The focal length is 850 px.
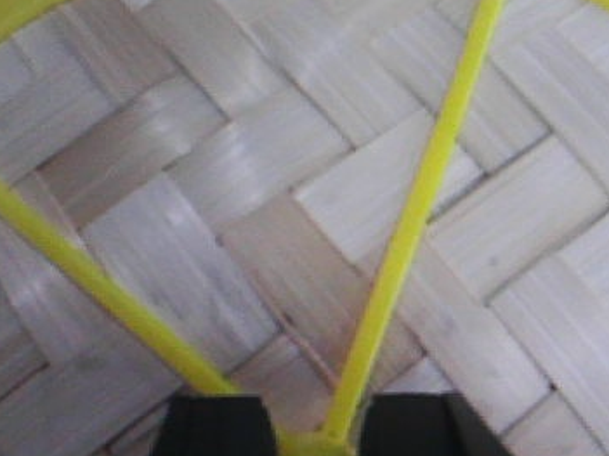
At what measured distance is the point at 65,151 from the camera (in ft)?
0.490

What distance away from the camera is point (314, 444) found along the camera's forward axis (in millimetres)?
124

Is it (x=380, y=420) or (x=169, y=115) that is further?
(x=169, y=115)

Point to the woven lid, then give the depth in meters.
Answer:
(281, 181), 0.148 meters

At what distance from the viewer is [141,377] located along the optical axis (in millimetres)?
137

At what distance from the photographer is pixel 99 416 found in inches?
5.31

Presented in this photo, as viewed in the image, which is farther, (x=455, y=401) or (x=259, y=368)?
(x=259, y=368)

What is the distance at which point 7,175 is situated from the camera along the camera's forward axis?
14.9 cm

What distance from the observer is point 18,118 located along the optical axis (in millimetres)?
153

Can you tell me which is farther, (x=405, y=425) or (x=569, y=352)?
(x=569, y=352)

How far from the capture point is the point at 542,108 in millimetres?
157

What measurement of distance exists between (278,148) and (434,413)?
2.31 inches

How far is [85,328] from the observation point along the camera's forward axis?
13.9 cm

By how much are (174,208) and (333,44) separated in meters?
0.044

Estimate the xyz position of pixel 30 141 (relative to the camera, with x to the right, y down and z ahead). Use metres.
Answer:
(-0.048, -0.015, 0.151)

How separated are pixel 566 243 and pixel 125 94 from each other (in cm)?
8.2

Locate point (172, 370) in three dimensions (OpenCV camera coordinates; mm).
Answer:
(-21, 23, 137)

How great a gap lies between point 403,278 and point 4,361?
0.066 m
